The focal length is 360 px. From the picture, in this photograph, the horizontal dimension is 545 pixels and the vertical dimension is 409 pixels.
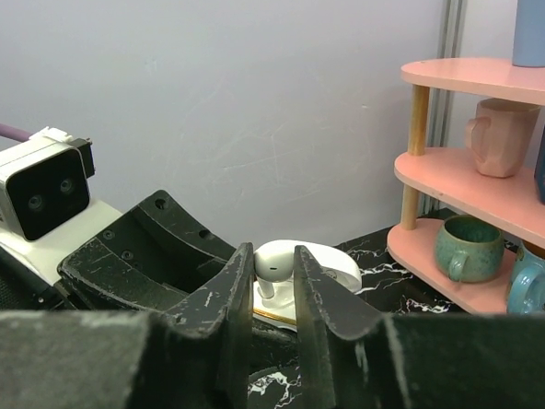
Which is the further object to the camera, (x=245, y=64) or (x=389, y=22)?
(x=389, y=22)

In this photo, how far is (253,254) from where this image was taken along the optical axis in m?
0.152

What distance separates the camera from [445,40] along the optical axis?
2.334 ft

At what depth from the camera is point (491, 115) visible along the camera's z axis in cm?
52.5

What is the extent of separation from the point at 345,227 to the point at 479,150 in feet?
1.128

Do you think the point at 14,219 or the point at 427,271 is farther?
the point at 427,271

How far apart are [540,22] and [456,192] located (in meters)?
0.246

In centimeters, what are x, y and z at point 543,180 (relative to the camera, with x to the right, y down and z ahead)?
(36.2, -3.2, 47.0)

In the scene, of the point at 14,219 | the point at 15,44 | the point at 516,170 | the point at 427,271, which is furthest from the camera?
the point at 427,271

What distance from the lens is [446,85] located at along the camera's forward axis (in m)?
0.485

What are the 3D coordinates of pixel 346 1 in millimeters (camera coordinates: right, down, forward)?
(129, -353, 622)

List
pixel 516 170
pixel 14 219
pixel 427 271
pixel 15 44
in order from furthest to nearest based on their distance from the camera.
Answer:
pixel 427 271
pixel 516 170
pixel 15 44
pixel 14 219

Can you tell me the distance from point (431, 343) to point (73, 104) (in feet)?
2.003

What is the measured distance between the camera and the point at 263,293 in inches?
6.44

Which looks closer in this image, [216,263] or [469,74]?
[216,263]

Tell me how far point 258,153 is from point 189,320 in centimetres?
61.2

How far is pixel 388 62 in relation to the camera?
700 mm

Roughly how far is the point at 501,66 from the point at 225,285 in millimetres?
593

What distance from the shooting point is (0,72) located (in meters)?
0.486

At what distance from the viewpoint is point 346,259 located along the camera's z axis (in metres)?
0.159

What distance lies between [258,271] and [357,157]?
65.1cm

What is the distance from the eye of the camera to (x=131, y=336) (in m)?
0.039

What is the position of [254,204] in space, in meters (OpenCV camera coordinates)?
(-0.035, -0.001, 0.717)
